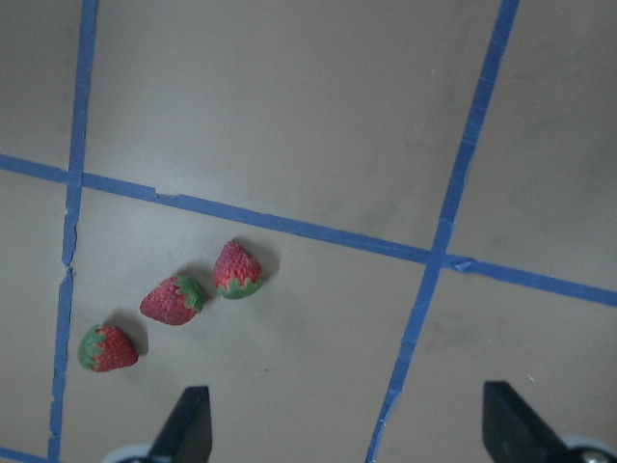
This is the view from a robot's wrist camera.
the surface at [298, 346] observed depth ... 31.5cm
distance between the surface at [116, 40] and the surface at [229, 360] ... 22.3cm
real distance the surface at [429, 35] to the surface at [219, 23] ... 12.3cm
farther one between the surface at [258, 400] and the surface at [219, 23] ... The surface at [258, 400]
camera range to the surface at [229, 360] ... 32.2cm
depth to the surface at [525, 108] ... 26.4cm
the surface at [429, 35] depth value ... 25.8cm
